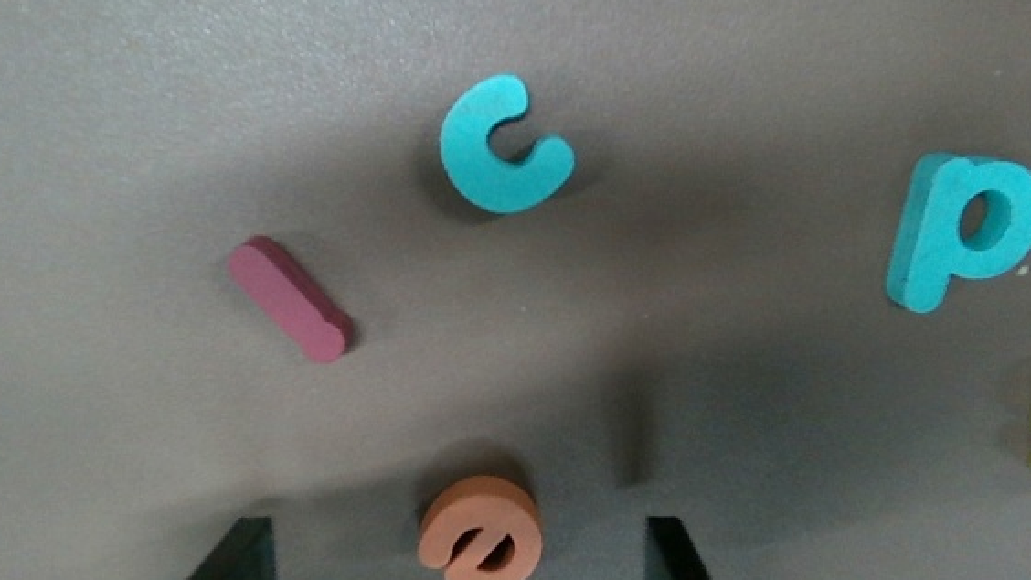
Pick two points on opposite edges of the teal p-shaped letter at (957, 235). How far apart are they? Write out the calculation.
Actual size ≈ 2.4 cm
Edges: (902, 221), (1026, 253)
Size in the image = sqrt((1026 - 902)^2 + (253 - 221)^2) = 128 px
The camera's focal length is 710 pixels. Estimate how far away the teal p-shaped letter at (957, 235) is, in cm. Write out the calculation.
Depth = focal length * actual size / size in the image = 710 * 2.4 / 128 = 13.3 cm
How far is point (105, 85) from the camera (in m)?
0.13
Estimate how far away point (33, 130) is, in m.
0.13
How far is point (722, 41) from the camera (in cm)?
13.3
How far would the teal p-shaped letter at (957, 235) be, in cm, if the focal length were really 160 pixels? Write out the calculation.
Depth = focal length * actual size / size in the image = 160 * 2.4 / 128 = 3.0 cm
